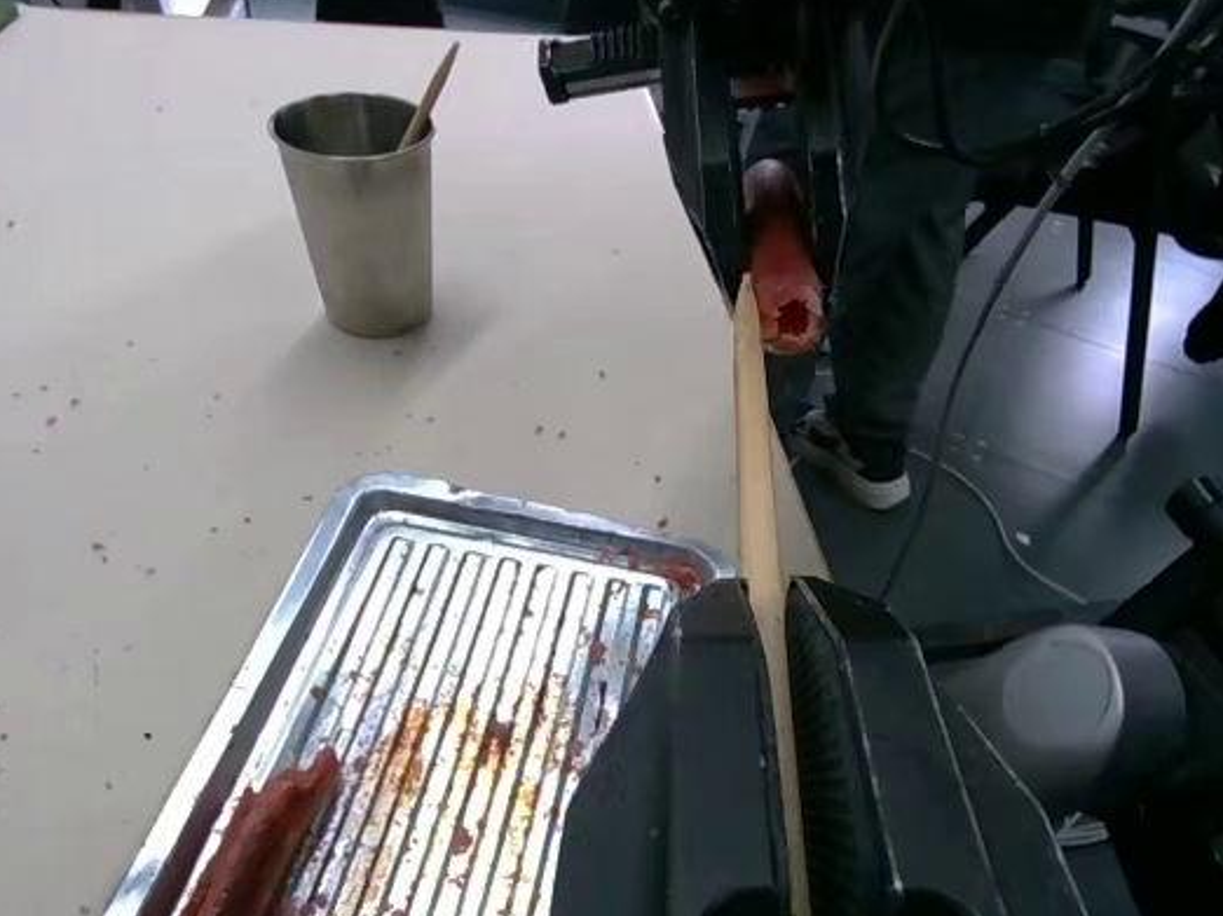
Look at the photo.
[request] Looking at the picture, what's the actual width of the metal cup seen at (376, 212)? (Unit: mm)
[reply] 53 millimetres.
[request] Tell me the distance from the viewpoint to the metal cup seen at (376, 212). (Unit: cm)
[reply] 37.0 centimetres.
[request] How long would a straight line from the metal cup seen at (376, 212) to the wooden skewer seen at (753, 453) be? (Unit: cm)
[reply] 30.2 centimetres.
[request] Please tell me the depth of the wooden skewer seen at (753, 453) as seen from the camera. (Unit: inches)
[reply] 5.1 inches.
